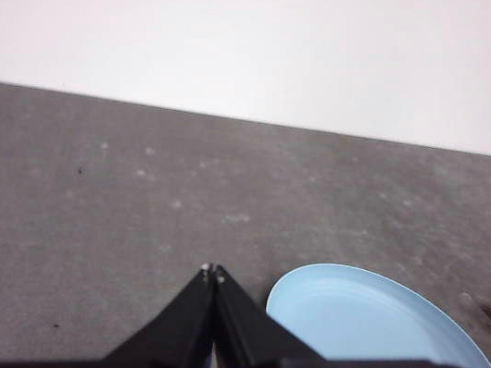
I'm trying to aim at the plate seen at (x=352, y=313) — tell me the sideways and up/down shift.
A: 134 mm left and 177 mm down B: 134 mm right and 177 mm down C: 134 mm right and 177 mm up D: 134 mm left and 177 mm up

B

